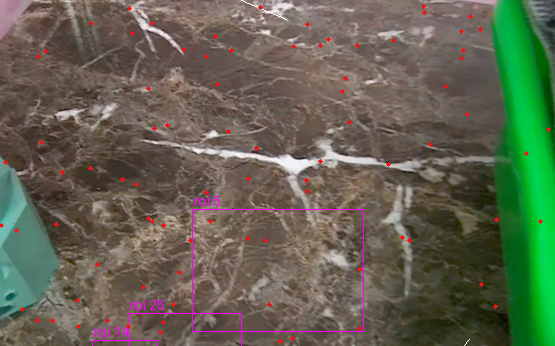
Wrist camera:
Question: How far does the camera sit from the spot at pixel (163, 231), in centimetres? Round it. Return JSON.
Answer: {"value_cm": 28}

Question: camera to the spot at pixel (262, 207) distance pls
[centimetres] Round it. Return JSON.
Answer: {"value_cm": 29}

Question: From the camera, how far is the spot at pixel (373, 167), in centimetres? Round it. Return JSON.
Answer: {"value_cm": 32}

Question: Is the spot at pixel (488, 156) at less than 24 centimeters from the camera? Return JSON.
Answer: {"value": false}

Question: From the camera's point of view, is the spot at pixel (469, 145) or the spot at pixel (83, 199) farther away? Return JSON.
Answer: {"value": "spot at pixel (469, 145)"}

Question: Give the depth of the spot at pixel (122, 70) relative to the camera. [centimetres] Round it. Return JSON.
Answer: {"value_cm": 37}

